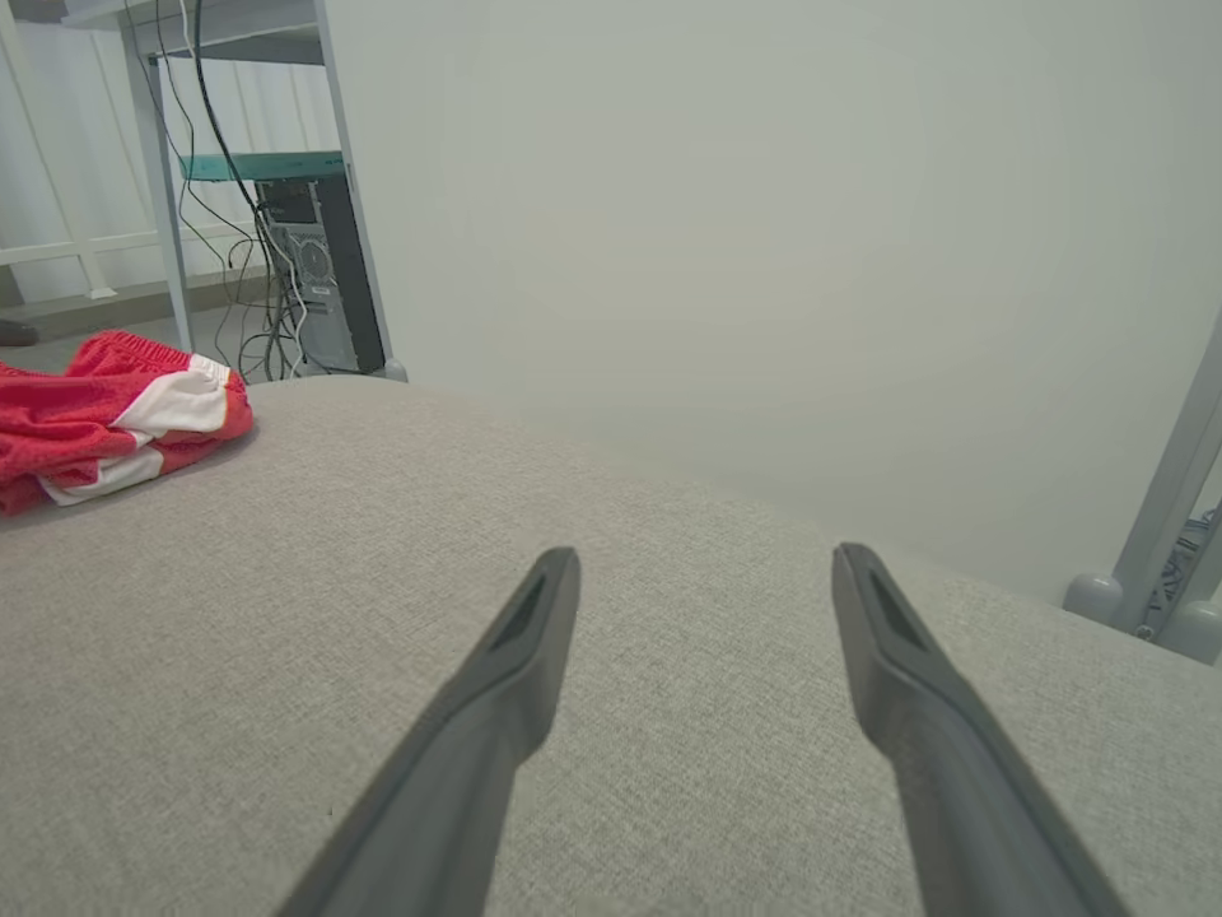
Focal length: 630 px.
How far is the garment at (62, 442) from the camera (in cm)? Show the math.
Real size ≈ 6.3 cm
Opposite edges: (45, 374), (79, 503)
Size in the image = √((79 - 45)² + (503 - 374)²) = 133 px
Distance = focal length × real size / size in the image = 630 × 6.3 / 133 = 29.8 cm
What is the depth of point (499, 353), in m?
0.81
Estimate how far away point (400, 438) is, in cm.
39.0
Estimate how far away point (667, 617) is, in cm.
23.4
